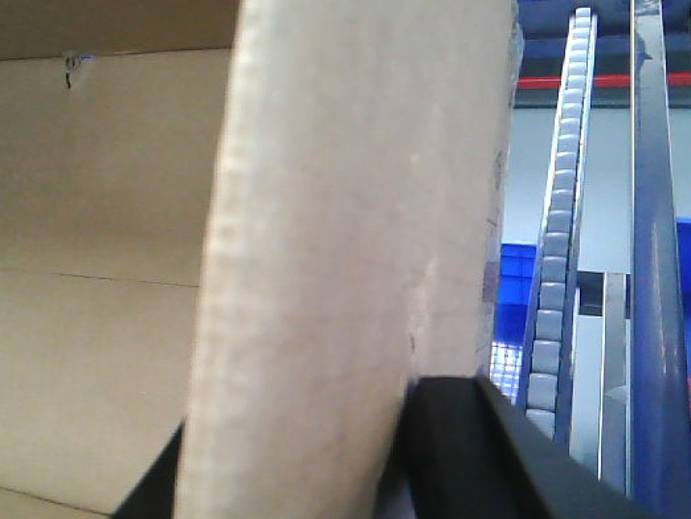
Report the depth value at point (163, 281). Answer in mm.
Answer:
364 millimetres.
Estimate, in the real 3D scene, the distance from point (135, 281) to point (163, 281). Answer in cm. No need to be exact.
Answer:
2 centimetres.
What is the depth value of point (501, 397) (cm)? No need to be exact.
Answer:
10 centimetres.
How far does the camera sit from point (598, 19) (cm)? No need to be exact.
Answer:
92 centimetres.
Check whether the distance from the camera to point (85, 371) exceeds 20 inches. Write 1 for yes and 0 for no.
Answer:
0
